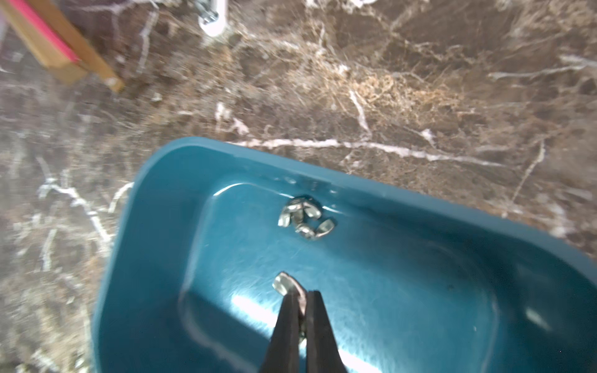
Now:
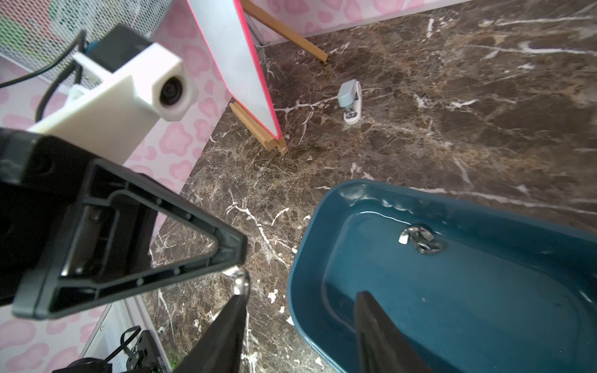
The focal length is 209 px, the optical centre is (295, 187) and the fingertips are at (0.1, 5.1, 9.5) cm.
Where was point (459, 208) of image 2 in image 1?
[343, 186]
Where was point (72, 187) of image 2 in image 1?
out of view
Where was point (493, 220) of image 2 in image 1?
[385, 201]
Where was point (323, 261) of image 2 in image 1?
[180, 264]
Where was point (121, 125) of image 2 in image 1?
out of view
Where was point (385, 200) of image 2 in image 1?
[249, 168]
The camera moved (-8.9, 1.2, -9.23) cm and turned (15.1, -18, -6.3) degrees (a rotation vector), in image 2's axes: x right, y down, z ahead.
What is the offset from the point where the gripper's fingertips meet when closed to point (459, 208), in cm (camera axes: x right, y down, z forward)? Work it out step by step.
Match in image 1: (343, 186)
Lens distortion: small
Corrected for the turn = (343, 186) rotated by (-15.1, 18, 6.3) degrees = (421, 257)
Parallax in y = 257 - 208 = 49 px
Pixels from centre = 257 - 187 = 70 px
Depth = (focal length * move down - pixels from centre * move ahead) / parallax = (209 * 1.2 - 70 * (-9.23)) / 49 = (250.8 - (-646.1)) / 49 = 896.9 / 49 = 18.3 cm
Right of the camera = (x - centre x) * depth / focal length = (459 - 295) * 18.3 / 209 = 14.4 cm
Down from the camera = (y - centre y) * depth / focal length = (208 - 187) * 18.3 / 209 = 1.8 cm
From the fingertips = (right, down, depth) - fingertips = (14.4, 1.8, 18.3) - (0.1, 5.1, 9.5) = (14.3, -3.3, 8.8) cm
Would the fingertips close on that exact spot? no
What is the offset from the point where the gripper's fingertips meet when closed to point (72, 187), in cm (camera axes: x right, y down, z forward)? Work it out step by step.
Match in image 1: out of view, so can't triangulate
Depth ≈ 9.4 cm
Right of the camera = (x - centre x) * depth / focal length = (72 - 295) * 9.4 / 209 = -10.0 cm
Down from the camera = (y - centre y) * depth / focal length = (187 - 187) * 9.4 / 209 = 0.0 cm
From the fingertips = (right, down, depth) - fingertips = (-10.0, 0.0, 9.4) - (0.1, 5.1, 9.5) = (-10.1, -5.1, -0.1) cm
Would the fingertips close on that exact spot? no
